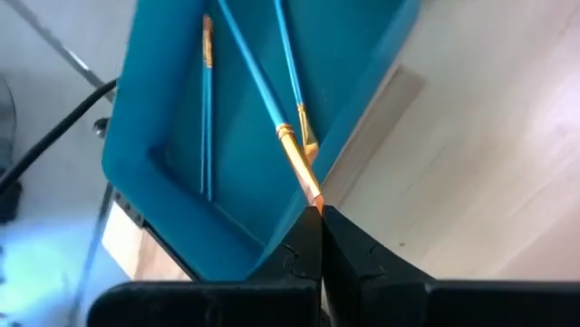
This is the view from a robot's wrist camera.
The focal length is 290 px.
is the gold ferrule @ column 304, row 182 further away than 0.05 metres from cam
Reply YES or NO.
YES
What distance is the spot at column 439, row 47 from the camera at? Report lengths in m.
0.197 metres
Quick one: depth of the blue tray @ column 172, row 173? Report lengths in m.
0.315 metres
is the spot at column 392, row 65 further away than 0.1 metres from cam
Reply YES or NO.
YES
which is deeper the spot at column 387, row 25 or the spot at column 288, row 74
the spot at column 288, row 74
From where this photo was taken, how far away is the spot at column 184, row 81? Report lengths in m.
0.294 metres
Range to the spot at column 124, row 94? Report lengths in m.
0.259 metres
